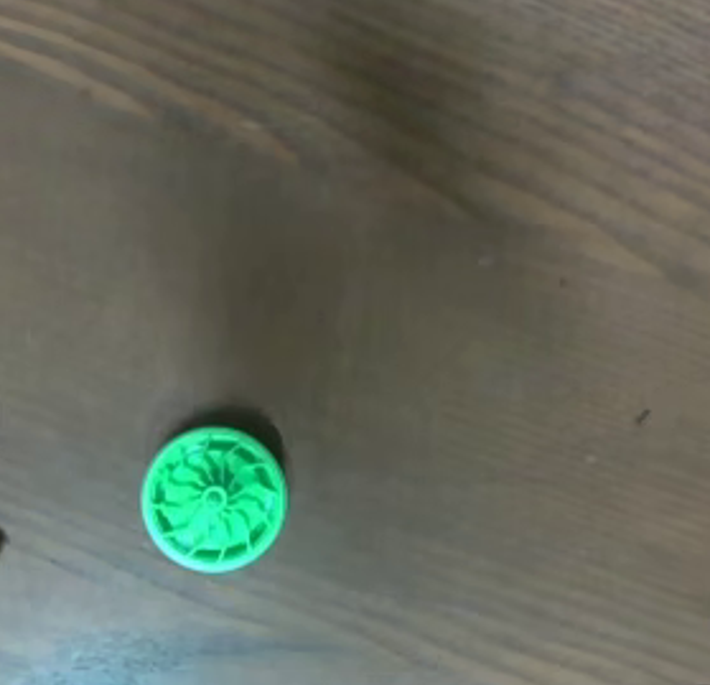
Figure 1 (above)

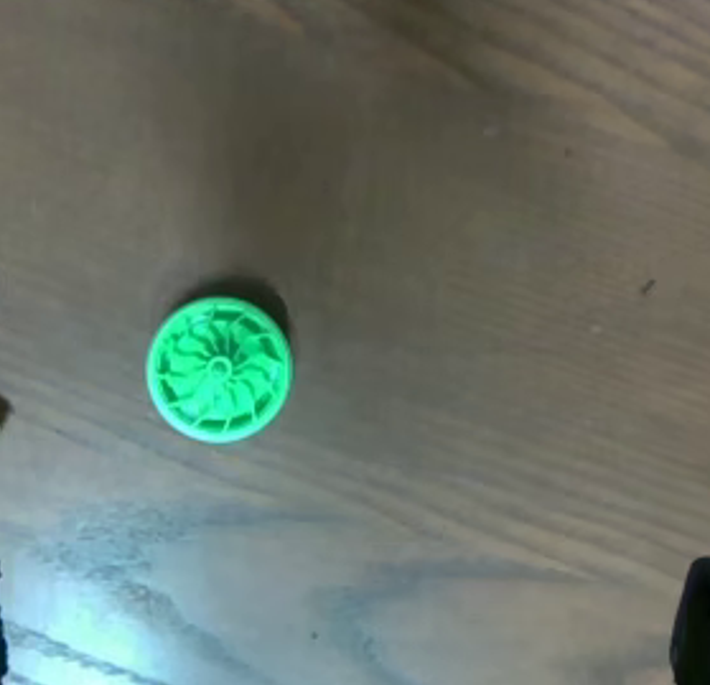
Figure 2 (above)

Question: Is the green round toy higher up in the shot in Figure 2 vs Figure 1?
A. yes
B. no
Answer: A.

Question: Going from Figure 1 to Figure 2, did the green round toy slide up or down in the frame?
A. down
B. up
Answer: B.

